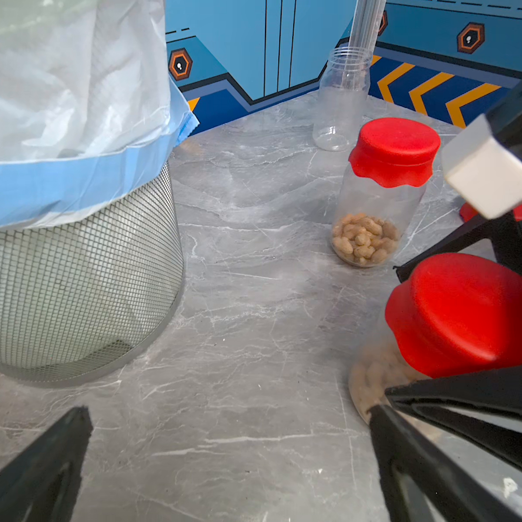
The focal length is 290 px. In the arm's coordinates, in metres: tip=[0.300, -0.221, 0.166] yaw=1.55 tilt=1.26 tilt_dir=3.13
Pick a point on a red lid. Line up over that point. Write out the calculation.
Red lid: pixel (393, 155)
Where the gripper would land: (239, 501)
Offset right in the picture ~ 0.135 m
Offset up in the picture ~ 0.196 m
Picture right, in the arm's axes = (cos(yaw), sin(yaw)) = (cos(1.55), sin(1.55)) = (0.021, 1.000)
Picture up, in the arm's axes = (-sin(yaw), cos(yaw)) = (-1.000, 0.021)
Move = offset right * picture right + offset up * picture up = 0.135 * (0.021, 1.000) + 0.196 * (-1.000, 0.021) = (-0.193, 0.139) m
Goal = tip + move = (0.300, -0.221) + (-0.193, 0.139) = (0.107, -0.082) m
Length of the move = sqrt((-0.193)**2 + 0.139**2) = 0.238 m
Lined up before moving (within 0.02 m)? 0.238 >= 0.02, so no
